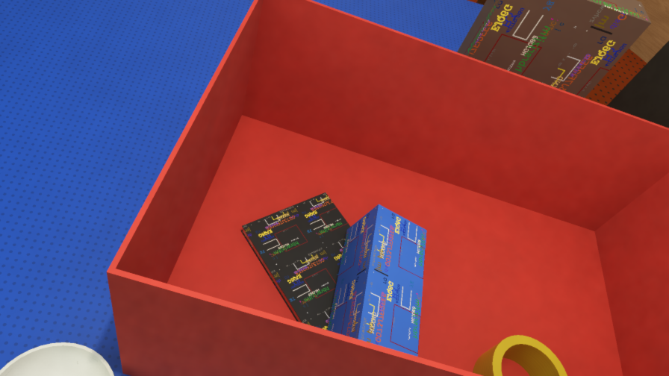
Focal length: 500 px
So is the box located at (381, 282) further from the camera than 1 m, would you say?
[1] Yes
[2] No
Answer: 2
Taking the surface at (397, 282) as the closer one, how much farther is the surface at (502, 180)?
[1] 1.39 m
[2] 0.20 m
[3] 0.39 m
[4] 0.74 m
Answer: 2
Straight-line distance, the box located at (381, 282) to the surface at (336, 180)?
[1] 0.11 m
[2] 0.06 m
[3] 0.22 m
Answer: 3
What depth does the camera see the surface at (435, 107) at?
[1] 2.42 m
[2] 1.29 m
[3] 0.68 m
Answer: 3
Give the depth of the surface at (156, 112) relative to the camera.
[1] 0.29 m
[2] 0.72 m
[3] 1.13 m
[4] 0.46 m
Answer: 2
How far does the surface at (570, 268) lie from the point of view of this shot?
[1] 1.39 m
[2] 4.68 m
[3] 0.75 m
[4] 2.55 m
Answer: 3
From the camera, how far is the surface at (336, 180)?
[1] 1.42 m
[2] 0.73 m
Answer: 2
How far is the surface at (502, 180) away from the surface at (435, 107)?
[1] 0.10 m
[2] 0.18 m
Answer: 2
